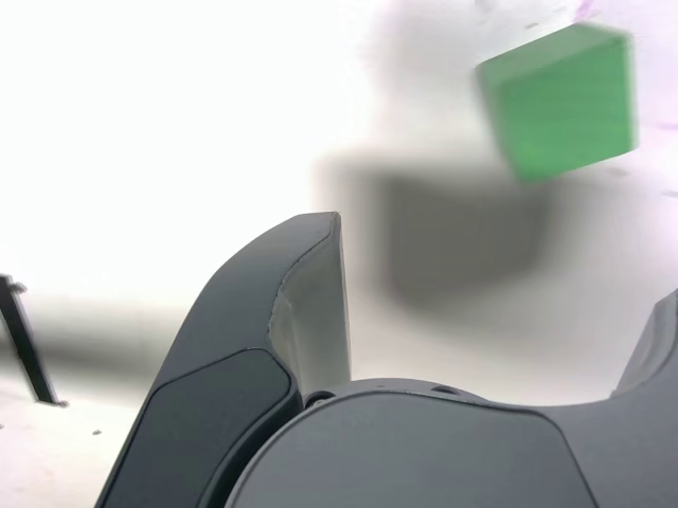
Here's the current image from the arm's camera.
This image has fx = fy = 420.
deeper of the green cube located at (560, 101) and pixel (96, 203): pixel (96, 203)
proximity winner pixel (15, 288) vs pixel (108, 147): pixel (108, 147)
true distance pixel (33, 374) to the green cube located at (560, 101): 41.8 cm
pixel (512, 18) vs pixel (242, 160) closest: pixel (512, 18)
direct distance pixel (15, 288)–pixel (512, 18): 34.1 cm
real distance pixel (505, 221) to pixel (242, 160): 13.8 cm
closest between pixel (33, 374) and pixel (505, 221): pixel (505, 221)
